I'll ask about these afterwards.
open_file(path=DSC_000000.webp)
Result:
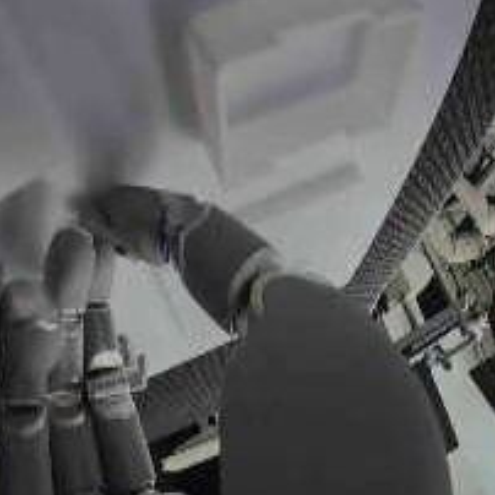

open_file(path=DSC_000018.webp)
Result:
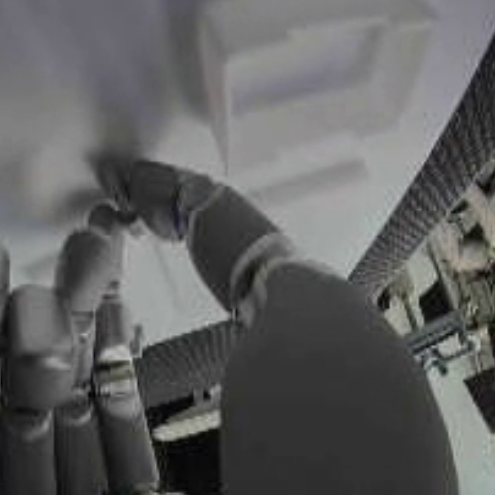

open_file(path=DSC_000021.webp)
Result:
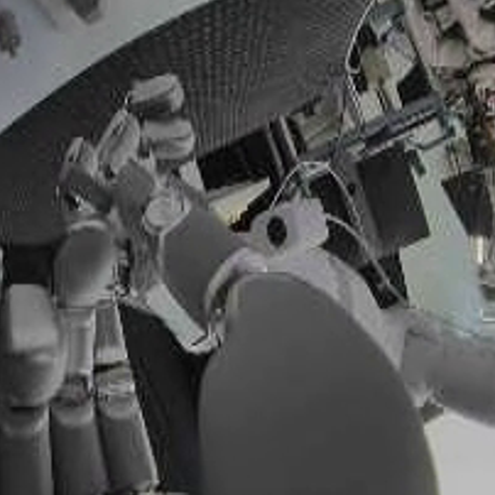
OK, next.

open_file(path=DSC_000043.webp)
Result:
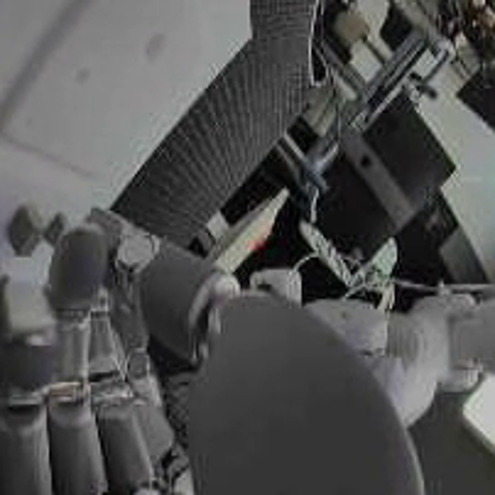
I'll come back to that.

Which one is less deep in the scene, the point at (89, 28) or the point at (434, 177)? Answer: Comparing the point at (89, 28) with the point at (434, 177), the nearer to the camera is the point at (89, 28).
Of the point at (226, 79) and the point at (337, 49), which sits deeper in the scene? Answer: In terms of distance to the camera, between the point at (226, 79) and the point at (337, 49) the larger belongs to the point at (337, 49).
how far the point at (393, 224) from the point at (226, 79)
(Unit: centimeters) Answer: The straight-line distance between the point at (393, 224) and the point at (226, 79) is 94.1cm.
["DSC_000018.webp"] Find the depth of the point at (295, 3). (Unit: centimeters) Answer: Along the camera's viewing axis, the point at (295, 3) is 8.3cm out.
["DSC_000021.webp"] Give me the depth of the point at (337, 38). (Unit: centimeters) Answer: The image puts the point at (337, 38) at a depth of 42.7cm.
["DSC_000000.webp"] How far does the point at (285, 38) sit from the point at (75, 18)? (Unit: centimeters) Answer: Going straight from the point at (75, 18) to the point at (285, 38) covers 5.1cm.
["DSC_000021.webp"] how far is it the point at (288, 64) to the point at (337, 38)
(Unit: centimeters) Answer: The direct distance between the point at (288, 64) and the point at (337, 38) works out to 7.4cm.
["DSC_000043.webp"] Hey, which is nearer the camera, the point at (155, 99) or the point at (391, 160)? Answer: For the point at (155, 99) versus the point at (391, 160), closer to the camera is the point at (155, 99).
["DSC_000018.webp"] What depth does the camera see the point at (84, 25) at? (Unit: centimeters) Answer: The camera is separated from the point at (84, 25) by 7.0cm.
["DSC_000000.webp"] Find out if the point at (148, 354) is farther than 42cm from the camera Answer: nope
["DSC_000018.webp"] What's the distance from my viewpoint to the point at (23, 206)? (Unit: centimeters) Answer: The camera sees the point at (23, 206) at a depth of 10.3cm.
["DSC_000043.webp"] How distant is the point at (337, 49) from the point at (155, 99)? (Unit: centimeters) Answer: The point at (337, 49) lies at a distance from the point at (155, 99) of about 112.7cm.
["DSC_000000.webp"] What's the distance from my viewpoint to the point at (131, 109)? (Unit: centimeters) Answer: Measured from the camera, the point at (131, 109) is 9.0cm away.
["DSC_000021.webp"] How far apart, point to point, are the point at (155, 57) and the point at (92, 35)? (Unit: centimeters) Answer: The point at (155, 57) and the point at (92, 35) sit about 8.2cm from each other.
